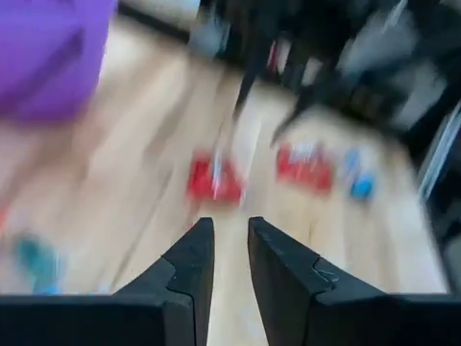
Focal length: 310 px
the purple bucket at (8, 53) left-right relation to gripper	left
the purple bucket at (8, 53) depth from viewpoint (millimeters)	258
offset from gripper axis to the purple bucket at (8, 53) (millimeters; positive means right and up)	[-174, 64]
